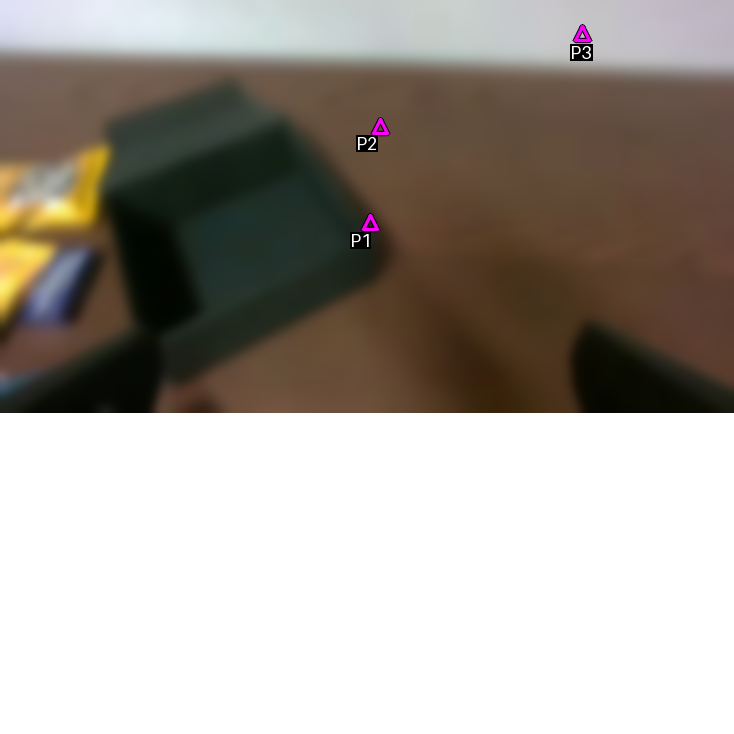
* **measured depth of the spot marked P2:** 56.8 centimeters.
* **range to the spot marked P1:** 46.6 centimeters.
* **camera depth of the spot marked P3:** 60.7 centimeters.
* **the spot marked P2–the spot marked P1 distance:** 16.1 centimeters.
